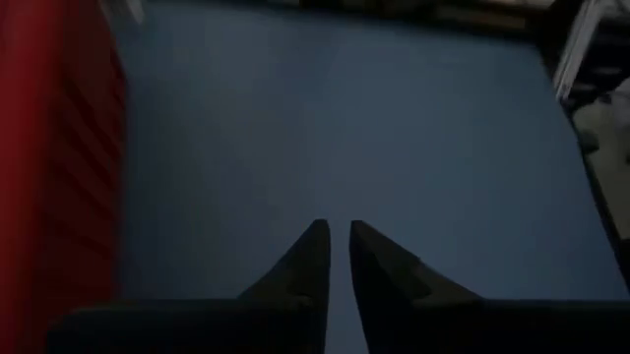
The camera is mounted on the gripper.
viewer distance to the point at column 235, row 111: 0.40 m
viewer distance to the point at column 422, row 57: 0.49 m
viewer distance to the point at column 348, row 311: 0.32 m
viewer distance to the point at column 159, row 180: 0.35 m
